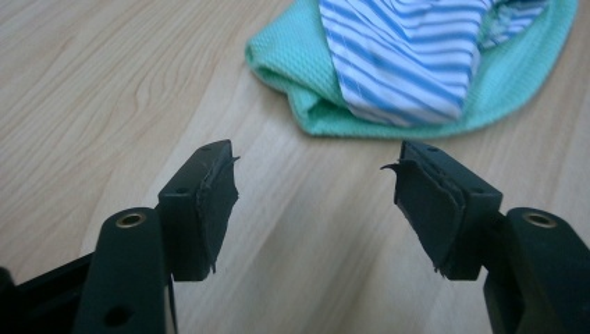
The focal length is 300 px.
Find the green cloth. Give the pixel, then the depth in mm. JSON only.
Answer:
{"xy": [299, 77], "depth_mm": 138}

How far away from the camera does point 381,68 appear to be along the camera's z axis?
0.137 m

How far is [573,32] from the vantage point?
0.168 m

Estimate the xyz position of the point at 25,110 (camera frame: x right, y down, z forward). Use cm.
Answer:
(-14.9, -3.1, 16.5)

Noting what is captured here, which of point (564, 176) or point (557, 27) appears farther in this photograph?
point (557, 27)

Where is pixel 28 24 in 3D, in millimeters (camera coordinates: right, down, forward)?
(-176, -94, 198)

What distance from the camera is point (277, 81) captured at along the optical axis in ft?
0.490

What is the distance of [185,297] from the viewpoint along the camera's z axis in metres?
0.118

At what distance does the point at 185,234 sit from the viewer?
2.81 inches

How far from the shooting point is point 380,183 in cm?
13.4

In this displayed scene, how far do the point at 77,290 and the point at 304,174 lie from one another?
0.093 metres

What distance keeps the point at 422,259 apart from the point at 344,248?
0.031 meters

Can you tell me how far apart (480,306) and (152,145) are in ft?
0.519

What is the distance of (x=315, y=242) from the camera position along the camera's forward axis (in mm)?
124

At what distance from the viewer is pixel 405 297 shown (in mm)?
114

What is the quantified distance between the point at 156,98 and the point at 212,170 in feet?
0.348

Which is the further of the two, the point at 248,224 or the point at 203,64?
the point at 203,64

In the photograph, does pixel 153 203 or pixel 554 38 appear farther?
pixel 554 38
